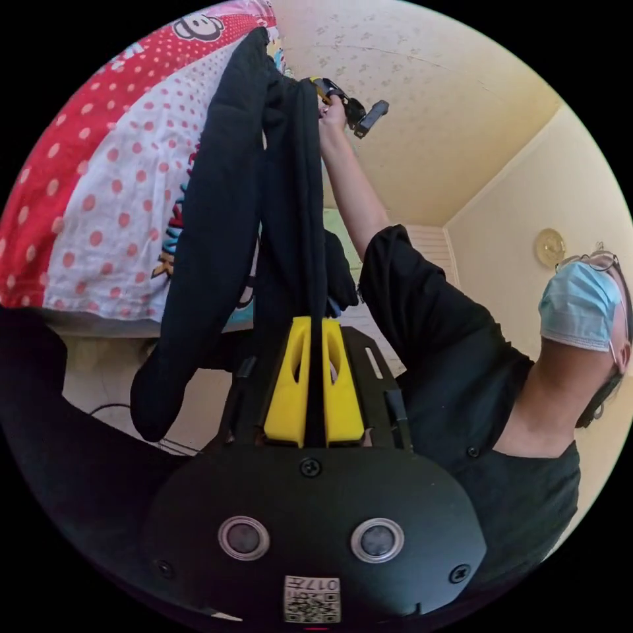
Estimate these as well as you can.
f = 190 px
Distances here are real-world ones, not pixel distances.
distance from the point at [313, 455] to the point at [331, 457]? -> ~5 mm
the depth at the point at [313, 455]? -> ~49 mm
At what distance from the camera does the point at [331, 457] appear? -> ~48 mm
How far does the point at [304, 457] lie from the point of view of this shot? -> ~48 mm
